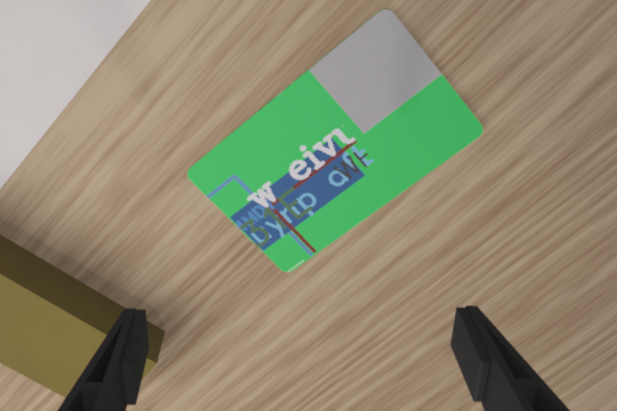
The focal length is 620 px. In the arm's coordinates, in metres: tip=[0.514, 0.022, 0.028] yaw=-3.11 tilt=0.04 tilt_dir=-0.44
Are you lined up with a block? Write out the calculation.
Block: pixel (6, 302)
Spot straight below the gripper: (294, 199)
Error right in the picture ≈ -0.098 m
Error up in the picture ≈ -0.032 m
Picture right, in the arm's axes = (cos(yaw), sin(yaw)) = (cos(-3.11), sin(-3.11)) = (-1.000, -0.032)
Picture up, in the arm's axes = (-sin(yaw), cos(yaw)) = (0.032, -1.000)
Move = error right * picture right + error up * picture up = -0.098 * (-1.000, -0.032) + (-0.032) * (0.032, -1.000) = (0.097, 0.035) m
Target = tip + move = (0.514, 0.022) + (0.097, 0.035) = (0.611, 0.057) m
Distance to move = sqrt(0.097^2 + 0.035^2) = 0.103 m
Lined up (within 0.02 m)? 0.103 >= 0.02, so no
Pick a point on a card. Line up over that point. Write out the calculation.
Card: pixel (337, 144)
Spot straight below the gripper: (294, 199)
Error right in the picture ≈ 0.014 m
Error up in the picture ≈ 0.021 m
Picture right, in the arm's axes = (cos(yaw), sin(yaw)) = (cos(-3.11), sin(-3.11)) = (-1.000, -0.032)
Picture up, in the arm's axes = (-sin(yaw), cos(yaw)) = (0.032, -1.000)
Move = error right * picture right + error up * picture up = 0.014 * (-1.000, -0.032) + 0.021 * (0.032, -1.000) = (-0.013, -0.021) m
Target = tip + move = (0.514, 0.022) + (-0.013, -0.021) = (0.501, 0.001) m
Distance to move = sqrt((-0.013)^2 + (-0.021)^2) = 0.025 m
Already lined up (within 0.02 m)? 0.025 >= 0.02, so no
